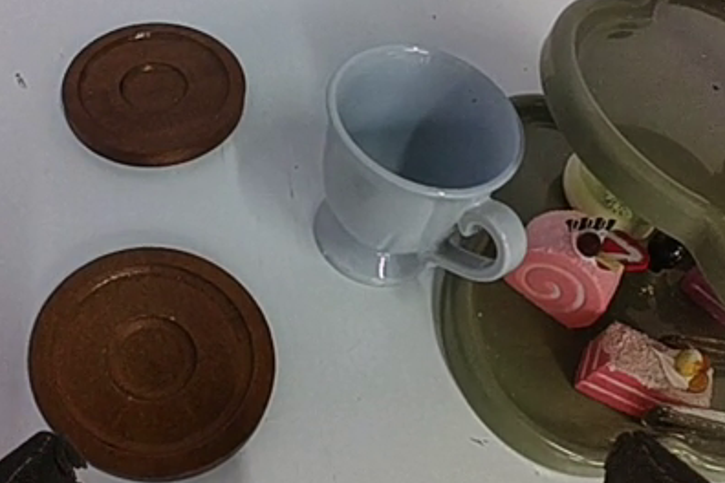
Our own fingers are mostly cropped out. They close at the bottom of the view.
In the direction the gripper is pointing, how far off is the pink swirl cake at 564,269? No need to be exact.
Roughly 18 centimetres.

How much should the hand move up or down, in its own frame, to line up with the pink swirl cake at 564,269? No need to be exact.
9 centimetres down.

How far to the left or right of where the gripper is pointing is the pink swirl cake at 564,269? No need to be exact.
11 centimetres to the right.

